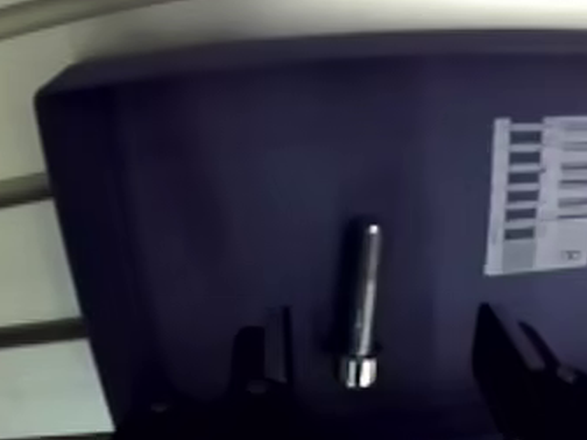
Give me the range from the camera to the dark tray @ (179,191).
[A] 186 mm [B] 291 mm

[A] 186 mm

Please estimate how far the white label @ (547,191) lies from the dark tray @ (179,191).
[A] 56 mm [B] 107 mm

[B] 107 mm

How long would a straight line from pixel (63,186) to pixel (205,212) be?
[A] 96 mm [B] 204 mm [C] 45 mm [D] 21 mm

[C] 45 mm

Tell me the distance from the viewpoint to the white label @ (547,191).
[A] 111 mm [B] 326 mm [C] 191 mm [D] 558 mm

[C] 191 mm

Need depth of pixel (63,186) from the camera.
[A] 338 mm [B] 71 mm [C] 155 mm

[C] 155 mm

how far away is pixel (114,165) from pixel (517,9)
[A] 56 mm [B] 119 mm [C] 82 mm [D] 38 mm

[B] 119 mm

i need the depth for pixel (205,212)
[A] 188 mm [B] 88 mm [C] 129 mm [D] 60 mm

[A] 188 mm

